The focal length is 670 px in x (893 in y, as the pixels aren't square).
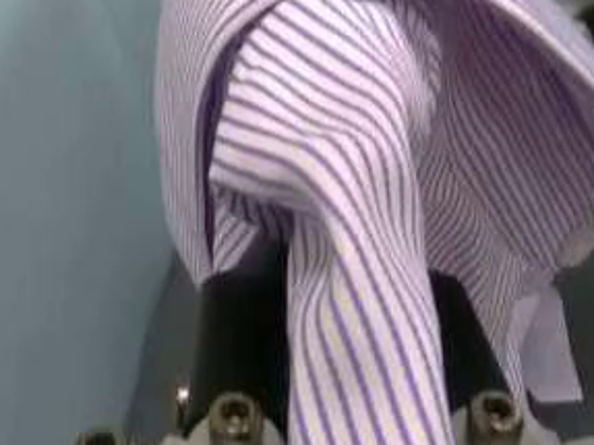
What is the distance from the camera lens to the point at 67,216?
745 mm

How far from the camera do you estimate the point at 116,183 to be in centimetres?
84.4

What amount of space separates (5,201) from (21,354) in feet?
0.385

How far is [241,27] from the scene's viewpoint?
12.4cm

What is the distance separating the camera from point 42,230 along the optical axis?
70.6 centimetres

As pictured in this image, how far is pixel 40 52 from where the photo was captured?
2.400 ft

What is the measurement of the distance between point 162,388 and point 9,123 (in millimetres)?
298

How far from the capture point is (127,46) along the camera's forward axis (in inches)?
32.45

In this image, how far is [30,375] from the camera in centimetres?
66.8

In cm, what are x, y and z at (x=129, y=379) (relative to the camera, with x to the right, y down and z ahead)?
(-21.5, 15.1, 83.9)

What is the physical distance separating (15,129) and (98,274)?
169 millimetres

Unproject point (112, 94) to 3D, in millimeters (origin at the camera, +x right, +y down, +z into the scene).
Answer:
(-230, -119, 828)

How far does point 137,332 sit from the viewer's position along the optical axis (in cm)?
86.5

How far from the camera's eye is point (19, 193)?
0.678 m

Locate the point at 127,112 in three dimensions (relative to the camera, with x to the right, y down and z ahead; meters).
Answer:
(-0.220, -0.105, 0.859)
